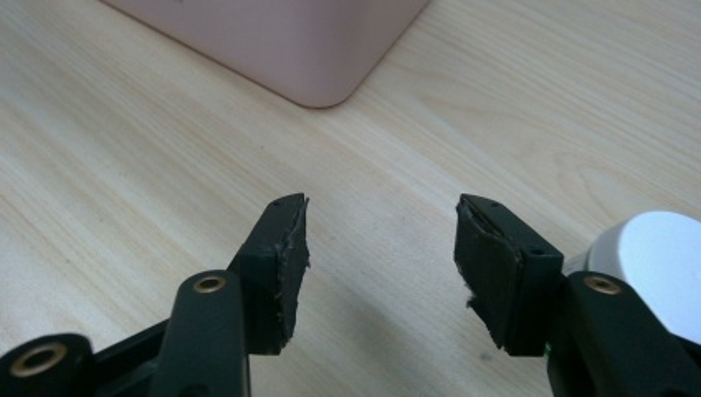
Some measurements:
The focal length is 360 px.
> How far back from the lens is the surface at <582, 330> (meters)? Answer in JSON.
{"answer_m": 0.059}
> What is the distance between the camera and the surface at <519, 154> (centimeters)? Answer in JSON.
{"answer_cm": 18.0}
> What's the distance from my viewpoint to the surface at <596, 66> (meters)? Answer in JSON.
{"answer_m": 0.221}
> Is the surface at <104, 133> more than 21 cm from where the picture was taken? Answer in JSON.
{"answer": false}
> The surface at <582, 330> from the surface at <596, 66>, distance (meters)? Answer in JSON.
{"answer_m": 0.223}
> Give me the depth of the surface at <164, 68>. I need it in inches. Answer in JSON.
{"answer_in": 7.0}
